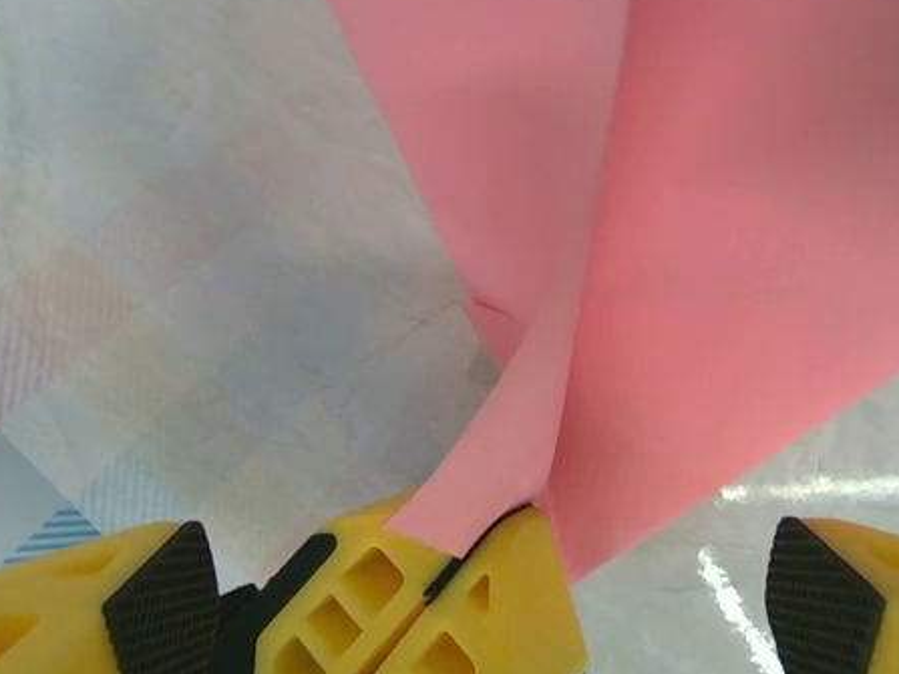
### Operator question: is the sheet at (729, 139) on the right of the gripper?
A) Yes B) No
A

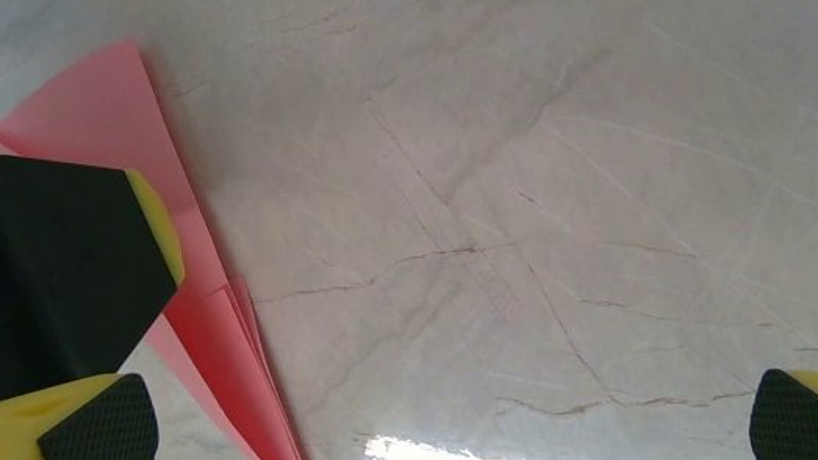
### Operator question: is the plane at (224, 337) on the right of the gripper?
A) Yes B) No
B

